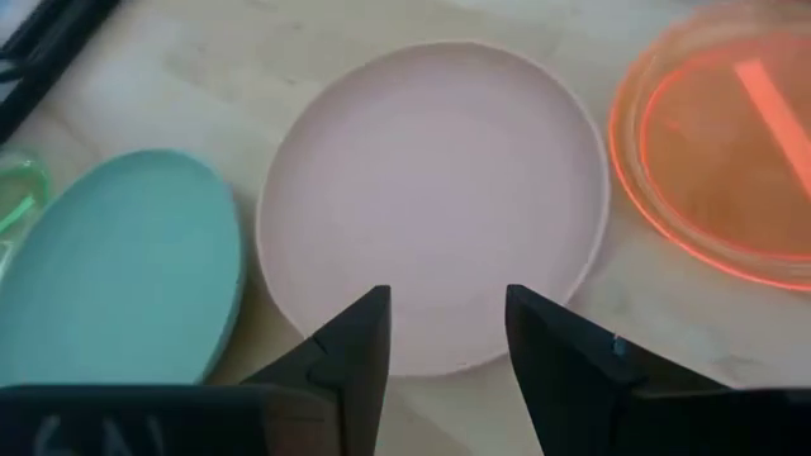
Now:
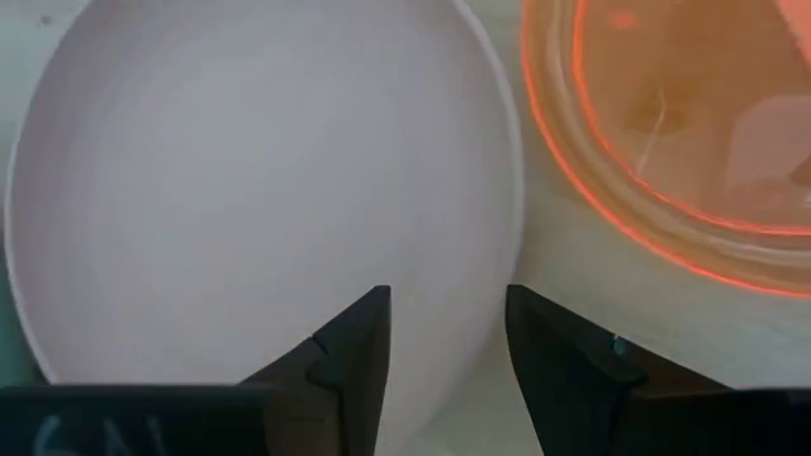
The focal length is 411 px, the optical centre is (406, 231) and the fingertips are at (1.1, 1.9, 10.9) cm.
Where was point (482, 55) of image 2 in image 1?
[587, 121]
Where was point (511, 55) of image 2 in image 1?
[604, 121]
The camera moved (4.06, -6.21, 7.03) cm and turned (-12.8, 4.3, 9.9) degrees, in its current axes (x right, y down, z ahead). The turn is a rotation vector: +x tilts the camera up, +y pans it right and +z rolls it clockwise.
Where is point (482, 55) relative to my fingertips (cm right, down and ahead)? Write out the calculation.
In image 1: (587, 121)
Lens distortion: small
Without the rotation = (587, 121) rotated by (12.8, -4.3, -9.9) degrees = (536, -10)
Parallax in y = -10 - 55 = -65 px
Pixels from centre = -10 - 231 = -241 px
Depth = (focal length * move down - pixels from centre * move ahead) / parallax = (411 * (-6.21) - (-241) * 7.03) / (-65) = (-2552.31 - (-1694.23)) / (-65) = -858.08 / (-65) = 13.2 cm
Right of the camera = (x - centre x) * depth / focal length = (482 - 406) * 13.2 / 411 = 2.4 cm
Down from the camera = (y - centre y) * depth / focal length = (55 - 231) * 13.2 / 411 = -5.7 cm
From the fingertips = (right, down, depth) - fingertips = (2.4, -5.7, 13.2) - (1.1, 1.9, 10.9) = (1.3, -7.6, 2.3) cm
If I closed now, would that point be between the fingertips? no
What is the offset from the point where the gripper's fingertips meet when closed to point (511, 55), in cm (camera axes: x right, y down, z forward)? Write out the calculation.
In image 1: (604, 121)
Lens distortion: small
Without the rotation = (604, 121) rotated by (12.8, -4.3, -9.9) degrees = (554, -13)
Parallax in y = -13 - 55 = -68 px
Pixels from centre = -13 - 231 = -244 px
Depth = (focal length * move down - pixels from centre * move ahead) / parallax = (411 * (-6.21) - (-244) * 7.03) / (-68) = (-2552.31 - (-1715.32)) / (-68) = -836.99 / (-68) = 12.3 cm
Right of the camera = (x - centre x) * depth / focal length = (511 - 406) * 12.3 / 411 = 3.1 cm
Down from the camera = (y - centre y) * depth / focal length = (55 - 231) * 12.3 / 411 = -5.3 cm
From the fingertips = (right, down, depth) - fingertips = (3.1, -5.3, 12.3) - (1.1, 1.9, 10.9) = (2.0, -7.2, 1.4) cm
If I closed now, would that point be between the fingertips? no
